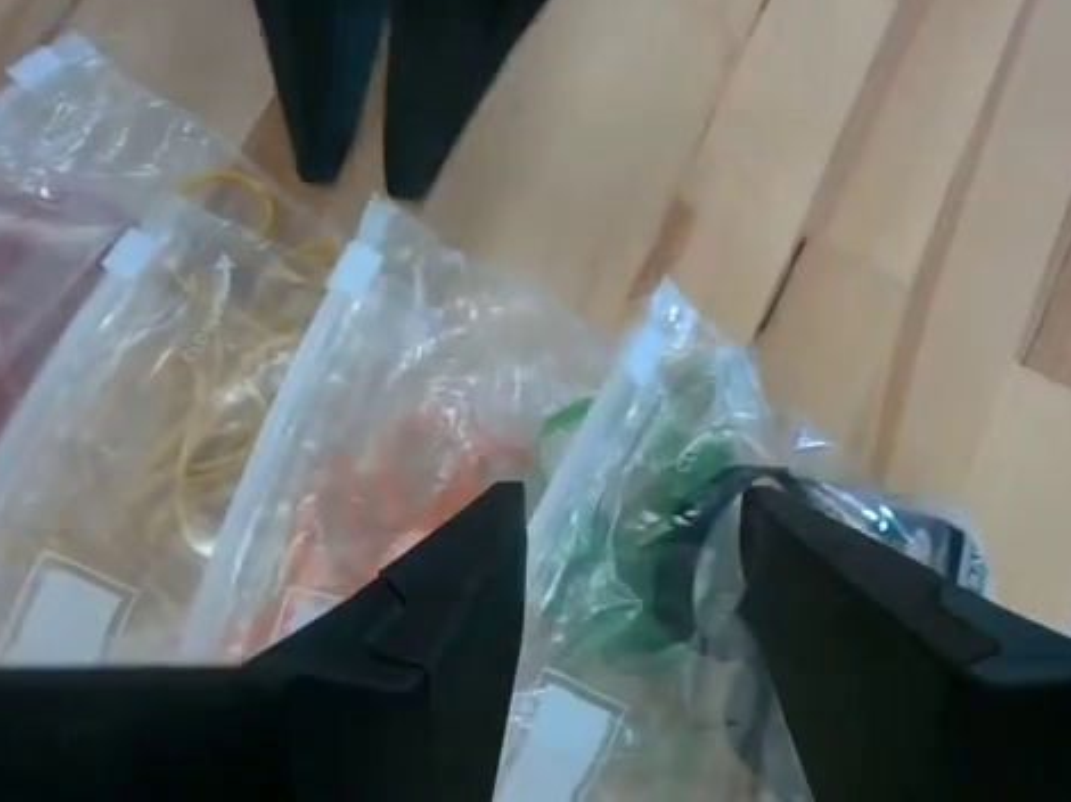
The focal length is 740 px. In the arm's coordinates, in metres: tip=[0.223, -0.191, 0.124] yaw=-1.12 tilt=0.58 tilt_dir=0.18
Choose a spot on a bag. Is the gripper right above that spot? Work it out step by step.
Bag: at (64, 566)
Going straight down, the gripper lands at: (549, 540)
Error right in the image ≈ -0.126 m
Error up in the image ≈ -0.007 m
Image right, in the arm's axes = (cos(yaw), sin(yaw)) = (cos(-1.12), sin(-1.12)) = (0.436, -0.900)
Image up, in the arm's axes = (-sin(yaw), cos(yaw)) = (0.900, 0.436)
Move = error right × image right + error up × image up = -0.126 × (0.436, -0.900) + (-0.007) × (0.900, 0.436) = (-0.061, 0.110) m
Goal = tip + move = (0.223, -0.191) + (-0.061, 0.110) = (0.162, -0.081) m
Length of the move = √((-0.061)² + 0.110²) = 0.126 m
Lined up (within 0.02 m)? 0.126 ≥ 0.02, so no
